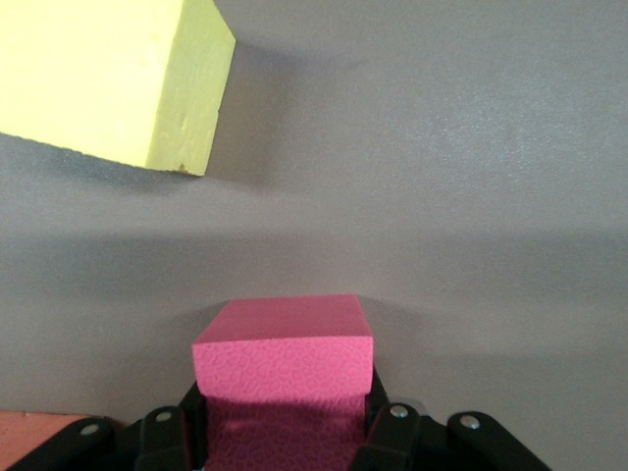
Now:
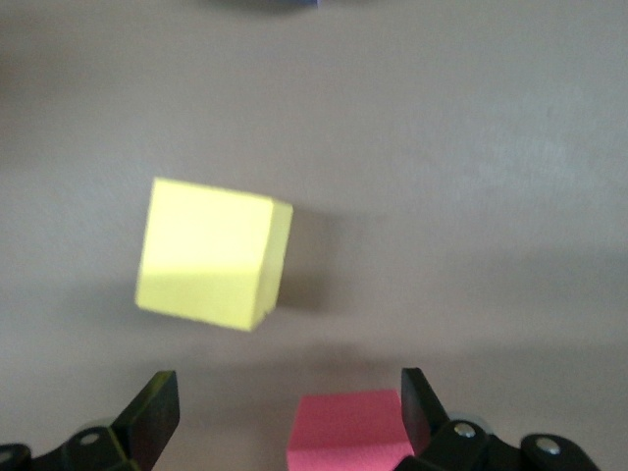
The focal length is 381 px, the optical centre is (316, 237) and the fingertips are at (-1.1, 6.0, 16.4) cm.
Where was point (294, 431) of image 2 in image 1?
[211, 325]
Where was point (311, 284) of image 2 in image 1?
[255, 152]
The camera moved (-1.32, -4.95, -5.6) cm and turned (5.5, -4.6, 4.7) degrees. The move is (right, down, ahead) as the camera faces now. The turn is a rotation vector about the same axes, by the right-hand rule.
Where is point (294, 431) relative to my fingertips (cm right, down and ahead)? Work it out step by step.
Same point in image 1: (211, 325)
Lens distortion: small
With the camera's turn undone = (211, 325) rotated by (-5.5, 4.6, -4.7) degrees = (250, 370)
Disparity in y = 370 - 431 = -61 px
Pixels from centre = 370 - 237 = 133 px
Depth = (focal length · move down - pixels from centre · move ahead) / disparity = (381 · (-4.95) - 133 · (-5.6)) / (-61) = (-1885.95 - (-744.8)) / (-61) = -1141.15 / (-61) = 18.7 cm
Right of the camera = (x - centre x) · depth / focal length = (294 - 316) · 18.7 / 381 = -1.1 cm
Down from the camera = (y - centre y) · depth / focal length = (431 - 237) · 18.7 / 381 = 9.5 cm
From the fingertips = (right, down, depth) - fingertips = (-1.1, 9.5, 18.7) - (-1.1, 6.0, 16.4) = (0.0, 3.5, 2.3) cm
Between the fingers? no
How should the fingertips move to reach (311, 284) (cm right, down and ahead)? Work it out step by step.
Same point in image 1: (255, 152)
Lens distortion: small
With the camera's turn undone = (255, 152) rotated by (-5.5, 4.6, -4.7) degrees = (282, 194)
Disparity in y = 194 - 284 = -90 px
Pixels from centre = 194 - 237 = -43 px
Depth = (focal length · move down - pixels from centre · move ahead) / disparity = (381 · (-4.95) - (-43) · (-5.6)) / (-90) = (-1885.95 - 240.8) / (-90) = -2126.75 / (-90) = 23.6 cm
Right of the camera = (x - centre x) · depth / focal length = (311 - 316) · 23.6 / 381 = -0.3 cm
Down from the camera = (y - centre y) · depth / focal length = (284 - 237) · 23.6 / 381 = 2.9 cm
From the fingertips = (right, down, depth) - fingertips = (-0.3, 2.9, 23.6) - (-1.1, 6.0, 16.4) = (0.8, -3.1, 7.2) cm
Between the fingers? no
